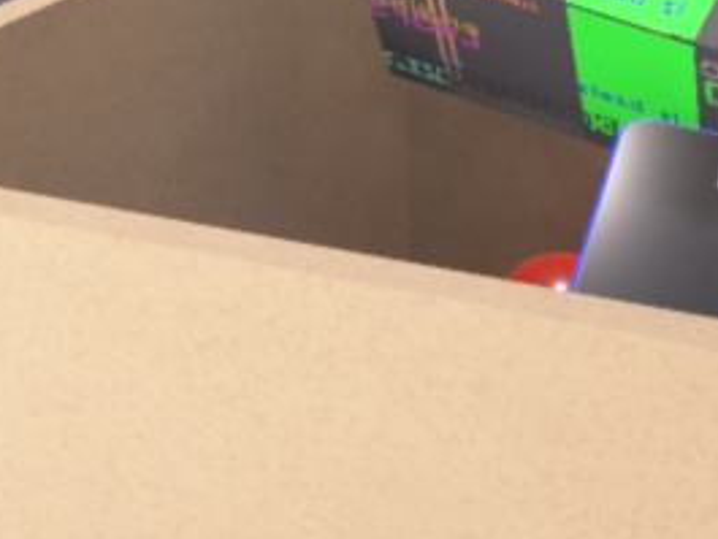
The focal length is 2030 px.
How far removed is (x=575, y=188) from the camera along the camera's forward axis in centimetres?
86.5

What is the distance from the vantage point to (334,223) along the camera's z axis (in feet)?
2.786

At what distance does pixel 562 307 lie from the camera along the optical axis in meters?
0.435

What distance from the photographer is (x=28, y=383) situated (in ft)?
1.678

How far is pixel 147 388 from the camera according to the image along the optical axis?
49.3 cm

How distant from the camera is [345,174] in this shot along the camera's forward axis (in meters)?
0.850

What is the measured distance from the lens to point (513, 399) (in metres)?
0.443
